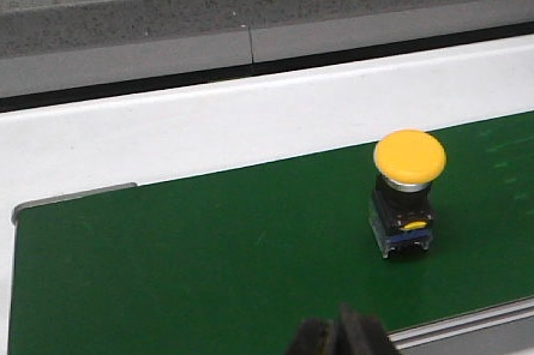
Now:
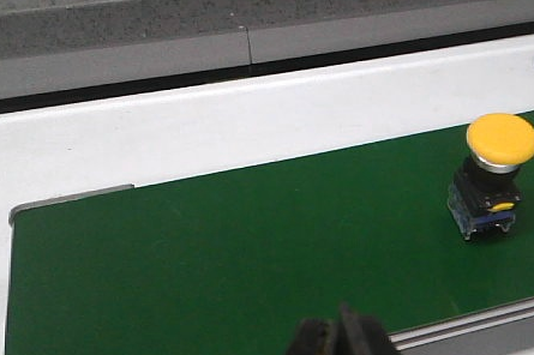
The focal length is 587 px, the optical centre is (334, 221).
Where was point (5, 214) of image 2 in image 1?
[7, 212]
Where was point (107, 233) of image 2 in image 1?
[109, 231]
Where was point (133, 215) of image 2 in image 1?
[136, 213]
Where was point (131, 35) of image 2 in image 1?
[133, 34]
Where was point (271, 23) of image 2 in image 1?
[273, 22]
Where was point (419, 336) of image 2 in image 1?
[421, 335]
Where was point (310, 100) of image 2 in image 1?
[311, 99]
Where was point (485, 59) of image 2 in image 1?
[487, 58]
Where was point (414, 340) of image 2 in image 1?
[416, 338]
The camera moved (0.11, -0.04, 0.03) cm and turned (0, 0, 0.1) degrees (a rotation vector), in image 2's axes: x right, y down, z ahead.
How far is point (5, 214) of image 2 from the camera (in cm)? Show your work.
Same point in image 1: (7, 212)
Lens distortion: small
Without the rotation = (7, 212) rotated by (0, 0, -0.1) degrees = (7, 213)
Parallax in x = 7 - 5 = 2 px, too small to triangulate
Estimated depth ≈ 46.1 cm
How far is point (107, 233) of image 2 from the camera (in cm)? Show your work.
Same point in image 1: (109, 231)
Lens distortion: small
Without the rotation = (109, 231) rotated by (0, 0, -0.1) degrees = (109, 231)
Parallax in x = 109 - 107 = 2 px, too small to triangulate
Estimated depth ≈ 36.8 cm
